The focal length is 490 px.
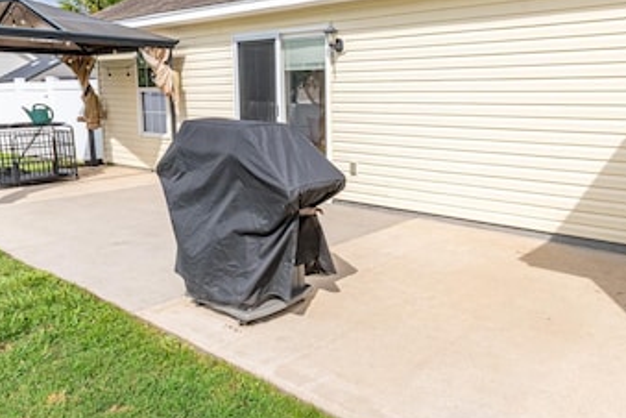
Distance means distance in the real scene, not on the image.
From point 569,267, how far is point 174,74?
6.92 metres

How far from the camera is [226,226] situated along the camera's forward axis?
11.0 feet

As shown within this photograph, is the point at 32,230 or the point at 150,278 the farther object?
the point at 32,230

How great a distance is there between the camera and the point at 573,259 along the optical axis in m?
4.20

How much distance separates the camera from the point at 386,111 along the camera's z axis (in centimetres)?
603

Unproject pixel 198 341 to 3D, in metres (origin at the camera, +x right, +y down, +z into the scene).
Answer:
(-0.65, 0.78, 3.26)

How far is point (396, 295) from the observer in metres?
3.71

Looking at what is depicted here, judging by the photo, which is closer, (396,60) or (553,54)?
(553,54)

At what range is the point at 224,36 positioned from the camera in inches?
313

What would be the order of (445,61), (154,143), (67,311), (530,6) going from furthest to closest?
(154,143) → (445,61) → (530,6) → (67,311)

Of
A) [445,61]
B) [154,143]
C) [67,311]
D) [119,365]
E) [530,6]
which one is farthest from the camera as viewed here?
[154,143]

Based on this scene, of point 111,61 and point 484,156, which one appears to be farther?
point 111,61

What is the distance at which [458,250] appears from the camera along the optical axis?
4650mm

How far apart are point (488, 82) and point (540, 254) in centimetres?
192

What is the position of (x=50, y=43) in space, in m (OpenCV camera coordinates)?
(-4.42, -2.92, 9.18)

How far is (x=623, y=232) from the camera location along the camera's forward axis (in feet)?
14.0

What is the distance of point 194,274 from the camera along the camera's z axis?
3.63 meters

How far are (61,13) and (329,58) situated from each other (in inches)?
171

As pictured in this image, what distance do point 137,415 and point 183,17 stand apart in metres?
6.91

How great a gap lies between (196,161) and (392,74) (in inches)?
130

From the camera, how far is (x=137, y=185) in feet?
28.6

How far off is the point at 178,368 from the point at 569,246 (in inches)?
145

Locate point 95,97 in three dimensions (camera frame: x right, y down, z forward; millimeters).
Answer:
(-4248, -2316, 10604)
